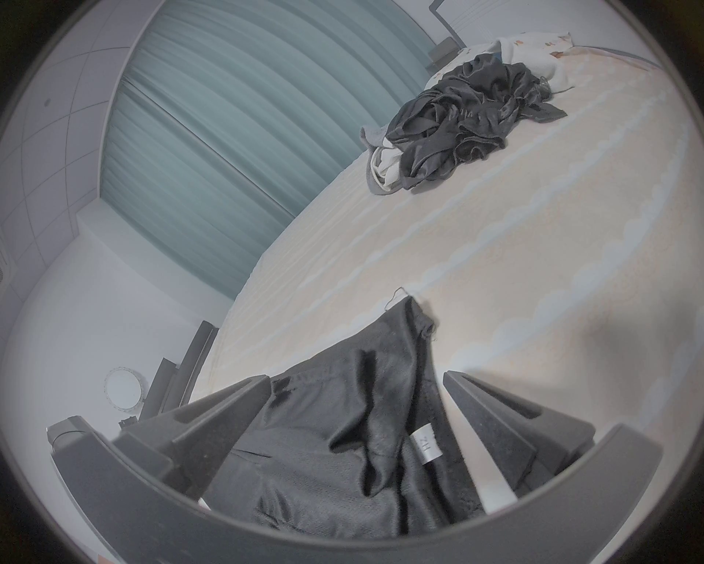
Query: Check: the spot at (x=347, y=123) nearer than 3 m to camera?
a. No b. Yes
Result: b
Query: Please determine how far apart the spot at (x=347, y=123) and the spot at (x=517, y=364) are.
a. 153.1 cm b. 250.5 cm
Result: a
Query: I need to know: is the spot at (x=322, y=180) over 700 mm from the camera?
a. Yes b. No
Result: a
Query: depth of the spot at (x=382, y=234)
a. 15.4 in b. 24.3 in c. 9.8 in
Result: c
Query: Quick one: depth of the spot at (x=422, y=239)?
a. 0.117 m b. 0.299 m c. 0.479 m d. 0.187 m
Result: d
